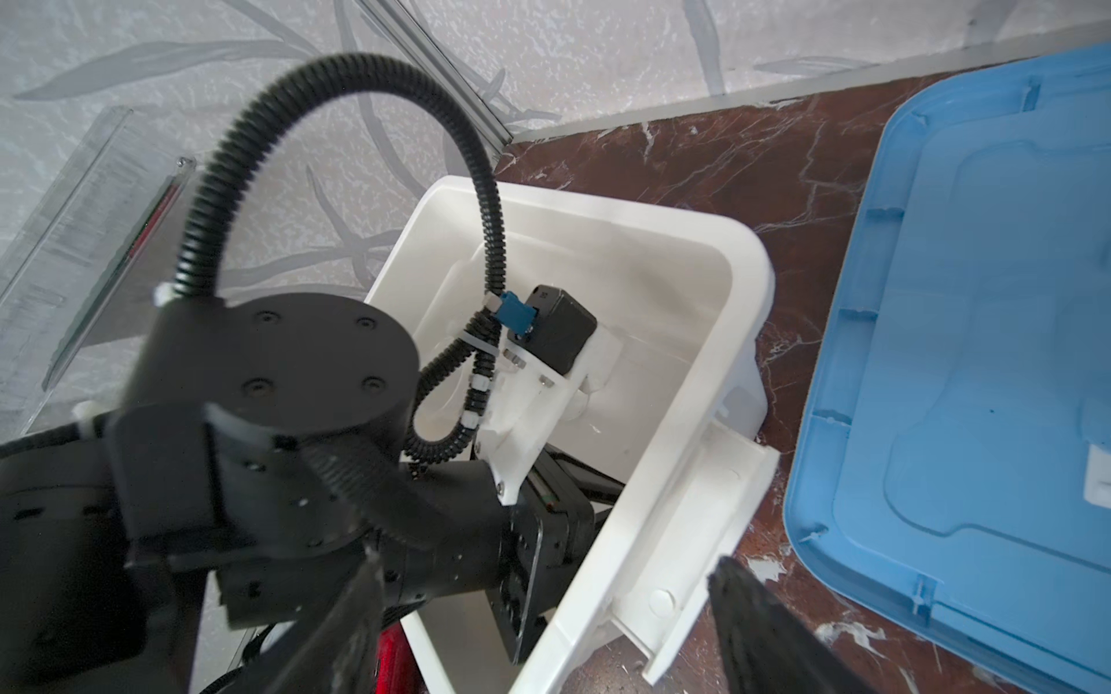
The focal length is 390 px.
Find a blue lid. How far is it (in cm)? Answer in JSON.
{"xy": [939, 516], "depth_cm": 21.4}
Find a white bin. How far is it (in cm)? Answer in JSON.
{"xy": [665, 270], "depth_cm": 22.4}
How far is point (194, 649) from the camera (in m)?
0.124
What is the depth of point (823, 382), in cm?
26.3
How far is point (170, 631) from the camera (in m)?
0.118
